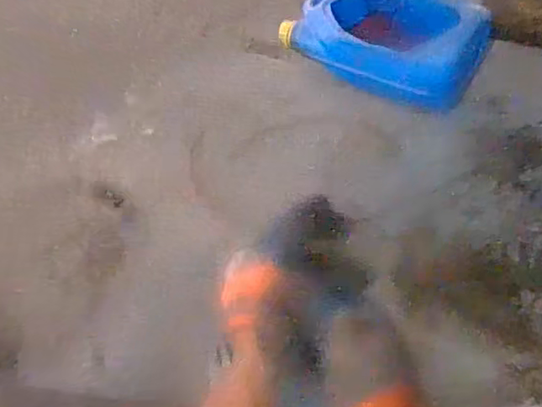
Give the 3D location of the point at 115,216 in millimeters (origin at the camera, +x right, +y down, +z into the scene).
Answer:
(-216, 15, 914)

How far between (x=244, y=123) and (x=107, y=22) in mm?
317

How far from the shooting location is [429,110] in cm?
82.9

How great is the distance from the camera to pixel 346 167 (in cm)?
89.3

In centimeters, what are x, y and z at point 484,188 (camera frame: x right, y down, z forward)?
(28.4, -1.9, 73.0)

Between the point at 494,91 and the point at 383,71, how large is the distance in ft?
0.589

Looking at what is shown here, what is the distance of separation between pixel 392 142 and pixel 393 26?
0.581ft

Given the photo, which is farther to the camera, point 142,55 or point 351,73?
point 142,55

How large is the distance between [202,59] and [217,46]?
37 millimetres

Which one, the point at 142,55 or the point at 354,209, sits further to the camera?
the point at 142,55

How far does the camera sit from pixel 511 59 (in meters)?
0.734

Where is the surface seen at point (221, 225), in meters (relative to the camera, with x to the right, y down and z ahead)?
(-0.066, 0.030, 0.886)

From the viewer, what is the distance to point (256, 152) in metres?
0.922

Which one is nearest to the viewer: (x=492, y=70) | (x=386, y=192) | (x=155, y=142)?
(x=492, y=70)

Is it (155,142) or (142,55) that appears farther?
(142,55)

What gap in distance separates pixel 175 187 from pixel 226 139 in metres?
0.105

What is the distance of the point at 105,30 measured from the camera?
1.049 meters

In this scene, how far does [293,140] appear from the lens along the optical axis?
3.002 ft

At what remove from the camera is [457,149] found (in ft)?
2.610

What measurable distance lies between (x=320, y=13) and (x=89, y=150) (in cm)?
41.2

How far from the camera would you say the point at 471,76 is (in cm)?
78.3

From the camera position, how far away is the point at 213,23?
1089mm

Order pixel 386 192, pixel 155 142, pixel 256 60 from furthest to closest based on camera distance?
pixel 256 60 → pixel 155 142 → pixel 386 192
